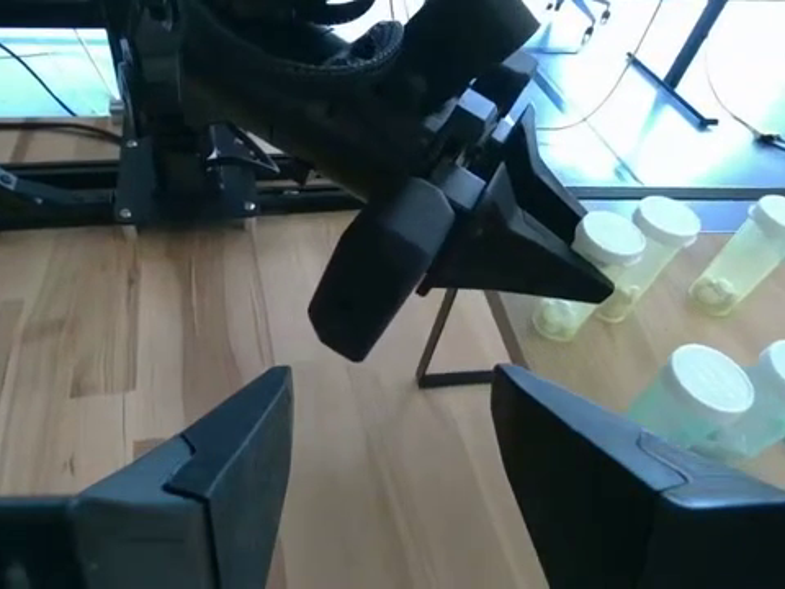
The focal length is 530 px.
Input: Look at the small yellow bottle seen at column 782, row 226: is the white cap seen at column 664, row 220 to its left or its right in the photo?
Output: left
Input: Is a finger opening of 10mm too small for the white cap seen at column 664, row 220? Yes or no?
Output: yes
